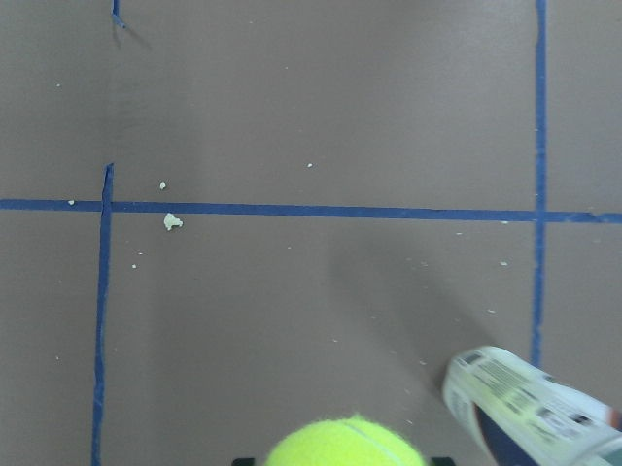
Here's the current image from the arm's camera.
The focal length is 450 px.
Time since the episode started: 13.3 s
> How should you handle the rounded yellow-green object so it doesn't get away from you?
Keep a steady, centred grip on it so that it doesn't slip out and roll away.
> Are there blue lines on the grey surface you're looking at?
Yes, blue lines cross the grey surface.
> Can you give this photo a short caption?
Wrist view of a taped grey surface
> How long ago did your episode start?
13.3 s
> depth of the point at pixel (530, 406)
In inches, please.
10.8 inches
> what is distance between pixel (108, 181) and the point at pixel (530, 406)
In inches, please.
14.8 inches
